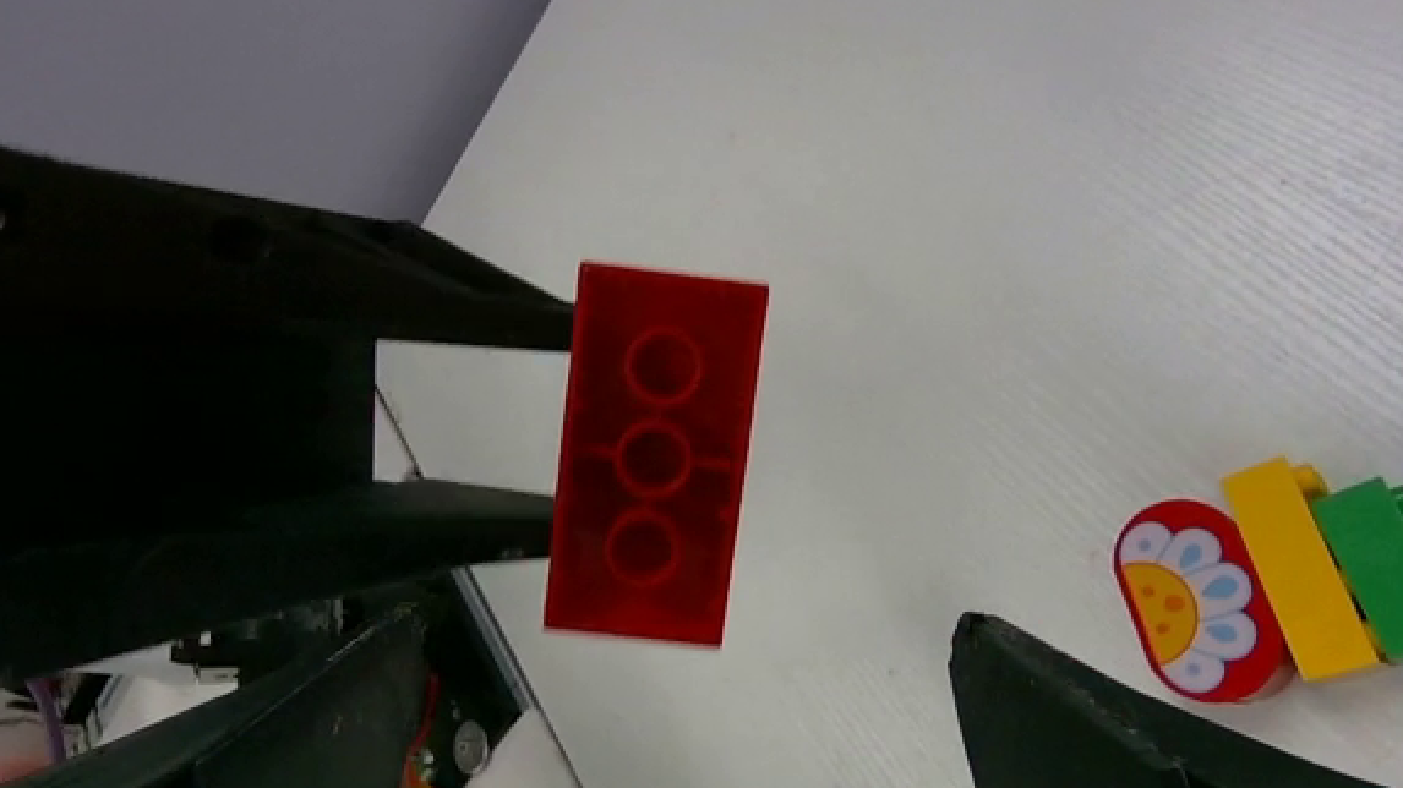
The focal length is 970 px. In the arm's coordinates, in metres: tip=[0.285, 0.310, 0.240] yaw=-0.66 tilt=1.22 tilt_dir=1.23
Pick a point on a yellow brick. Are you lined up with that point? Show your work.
Yellow brick: at (1330, 642)
Spot straight below the gripper: (1144, 688)
Error right in the image ≈ 0.059 m
Error up in the image ≈ 0.009 m
Image right, in the arm's axes = (cos(yaw), sin(yaw)) = (cos(-0.66), sin(-0.66)) = (0.790, -0.613)
Image up, in the arm's axes = (-sin(yaw), cos(yaw)) = (0.613, 0.790)
Move = error right × image right + error up × image up = 0.059 × (0.790, -0.613) + 0.009 × (0.613, 0.790) = (0.052, -0.029) m
Target = tip + move = (0.285, 0.310) + (0.052, -0.029) = (0.337, 0.281) m
Distance to move = √(0.052² + (-0.029)²) = 0.060 m
Lined up (within 0.02 m)? 0.060 ≥ 0.02, so no
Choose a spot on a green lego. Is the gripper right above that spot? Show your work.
Green lego: at (1394, 564)
Spot straight below the gripper: (1144, 688)
Error right in the image ≈ 0.076 m
Error up in the image ≈ 0.029 m
Image right, in the arm's axes = (cos(yaw), sin(yaw)) = (cos(-0.66), sin(-0.66)) = (0.790, -0.613)
Image up, in the arm's axes = (-sin(yaw), cos(yaw)) = (0.613, 0.790)
Move = error right × image right + error up × image up = 0.076 × (0.790, -0.613) + 0.029 × (0.613, 0.790) = (0.078, -0.024) m
Target = tip + move = (0.285, 0.310) + (0.078, -0.024) = (0.363, 0.286) m
Distance to move = √(0.078² + (-0.024)²) = 0.082 m
Lined up (within 0.02 m)? 0.082 ≥ 0.02, so no
